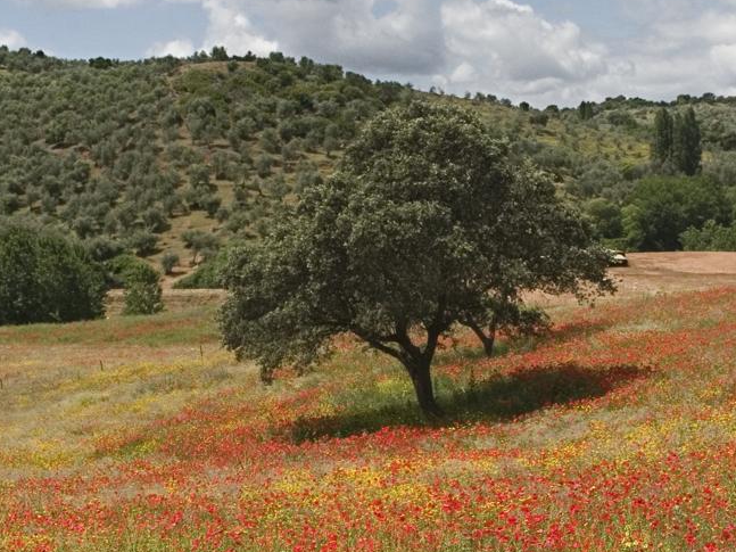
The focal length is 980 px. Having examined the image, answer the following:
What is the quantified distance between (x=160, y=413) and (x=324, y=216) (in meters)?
13.5

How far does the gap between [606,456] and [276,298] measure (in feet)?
45.4

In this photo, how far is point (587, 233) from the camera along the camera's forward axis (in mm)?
32626

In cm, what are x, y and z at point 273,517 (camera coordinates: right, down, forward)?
(-142, 366, 1490)

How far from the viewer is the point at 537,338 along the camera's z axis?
39.6m

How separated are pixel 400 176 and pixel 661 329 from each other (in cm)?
1398

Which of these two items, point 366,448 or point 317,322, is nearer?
point 366,448

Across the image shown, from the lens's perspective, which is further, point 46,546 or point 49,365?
point 49,365

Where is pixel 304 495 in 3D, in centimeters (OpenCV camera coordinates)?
(-109, 381, 1699)

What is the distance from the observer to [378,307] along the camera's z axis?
28400mm

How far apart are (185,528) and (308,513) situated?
1826 mm

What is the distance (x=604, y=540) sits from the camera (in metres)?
10.7

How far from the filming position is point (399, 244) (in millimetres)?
28698

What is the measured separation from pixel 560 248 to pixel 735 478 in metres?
18.6

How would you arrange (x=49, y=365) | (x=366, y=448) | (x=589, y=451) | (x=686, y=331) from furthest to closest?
(x=49, y=365), (x=686, y=331), (x=366, y=448), (x=589, y=451)

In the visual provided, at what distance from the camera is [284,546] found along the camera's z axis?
41.8ft

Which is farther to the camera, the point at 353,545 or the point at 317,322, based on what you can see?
the point at 317,322

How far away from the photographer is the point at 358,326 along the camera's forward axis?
98.5 ft

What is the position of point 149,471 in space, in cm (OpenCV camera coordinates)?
(-549, 495, 2499)

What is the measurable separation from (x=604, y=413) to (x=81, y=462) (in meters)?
16.2

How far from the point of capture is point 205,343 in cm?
5967

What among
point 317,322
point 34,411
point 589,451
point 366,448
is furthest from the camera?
point 34,411

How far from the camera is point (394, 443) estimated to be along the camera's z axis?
83.4ft
